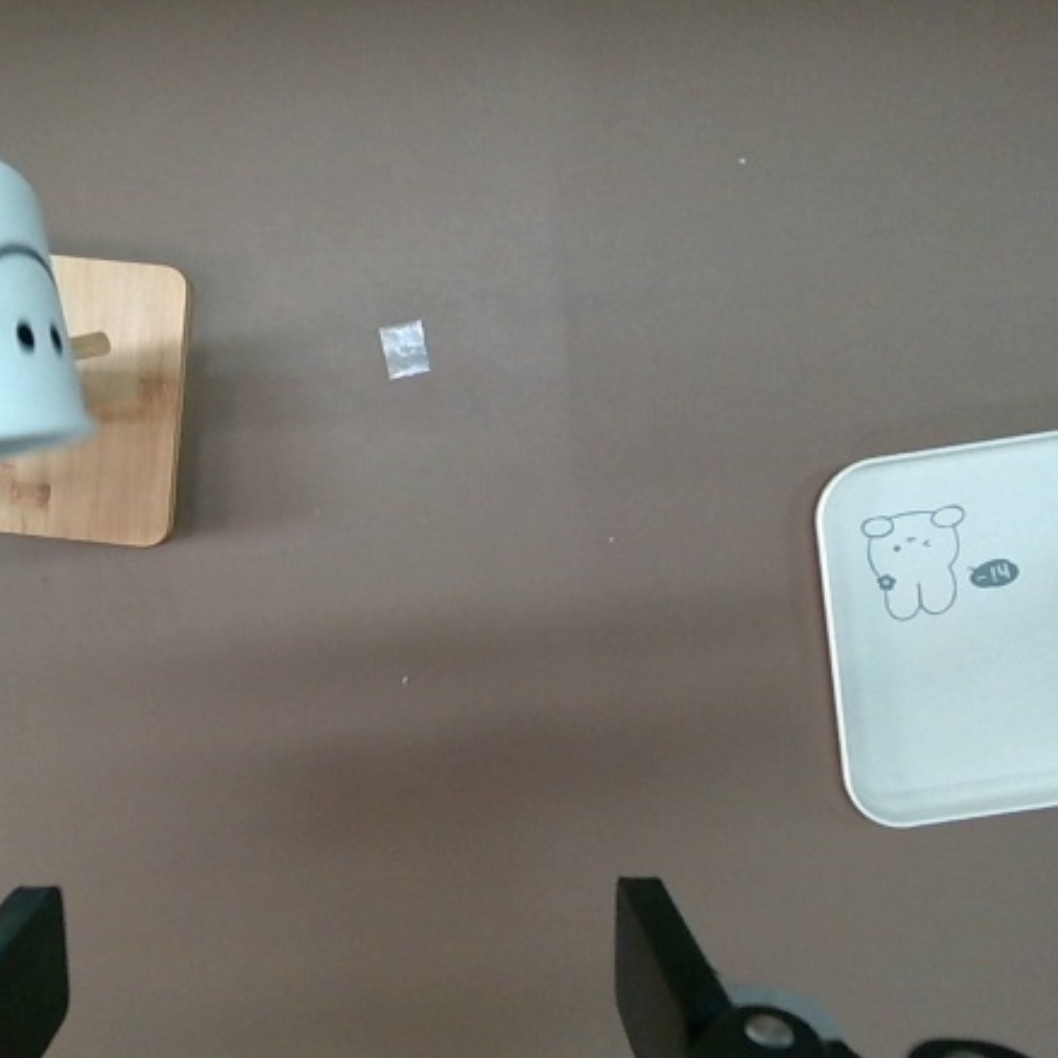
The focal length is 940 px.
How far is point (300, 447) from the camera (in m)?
0.538
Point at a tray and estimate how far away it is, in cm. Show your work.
Position in the image: (994, 574)
Edge pixels: (988, 444), (1030, 808)
Size in the image = √((1030 - 988)² + (808 - 444)²) = 366 px
Physical size ≈ 21.8 cm
Distance from the camera = focal length × physical size / size in the image = 940 × 21.8 / 366 = 56.0 cm
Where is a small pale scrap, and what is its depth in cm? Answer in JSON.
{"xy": [406, 353], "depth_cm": 53.1}
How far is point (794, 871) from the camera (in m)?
0.556
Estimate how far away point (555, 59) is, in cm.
51.5
